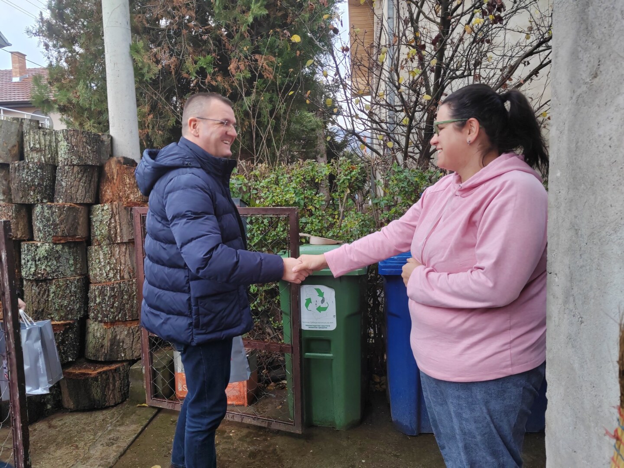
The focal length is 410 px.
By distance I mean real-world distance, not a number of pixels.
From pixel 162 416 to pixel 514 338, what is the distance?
2.82 meters

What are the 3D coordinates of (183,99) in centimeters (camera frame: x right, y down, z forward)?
(-209, -219, 677)

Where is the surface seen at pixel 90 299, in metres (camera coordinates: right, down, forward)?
(-1.85, 0.55, 3.46)

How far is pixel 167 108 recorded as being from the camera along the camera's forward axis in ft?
21.5

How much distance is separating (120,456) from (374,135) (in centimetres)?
377

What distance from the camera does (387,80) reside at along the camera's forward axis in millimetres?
4363

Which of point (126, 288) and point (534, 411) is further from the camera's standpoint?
point (126, 288)

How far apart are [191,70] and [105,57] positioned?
2654mm

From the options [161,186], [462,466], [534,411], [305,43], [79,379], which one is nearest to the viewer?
[462,466]

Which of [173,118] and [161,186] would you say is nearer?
[161,186]

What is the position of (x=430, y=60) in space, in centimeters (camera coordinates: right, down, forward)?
(102, -149, 357)

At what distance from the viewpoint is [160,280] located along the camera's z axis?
1.99 m

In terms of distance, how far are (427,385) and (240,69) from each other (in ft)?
18.7

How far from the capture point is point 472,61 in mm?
3926

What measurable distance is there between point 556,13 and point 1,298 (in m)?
2.45

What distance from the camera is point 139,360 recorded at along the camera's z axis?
3529 mm

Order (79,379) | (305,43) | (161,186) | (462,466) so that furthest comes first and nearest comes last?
(305,43) → (79,379) → (161,186) → (462,466)

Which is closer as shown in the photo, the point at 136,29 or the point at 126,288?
the point at 126,288

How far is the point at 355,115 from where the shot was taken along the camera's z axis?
4.06m

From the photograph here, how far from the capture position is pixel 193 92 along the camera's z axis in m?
6.70

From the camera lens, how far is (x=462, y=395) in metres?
1.44

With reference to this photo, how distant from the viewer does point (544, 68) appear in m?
4.28

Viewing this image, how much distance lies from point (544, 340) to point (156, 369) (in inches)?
114
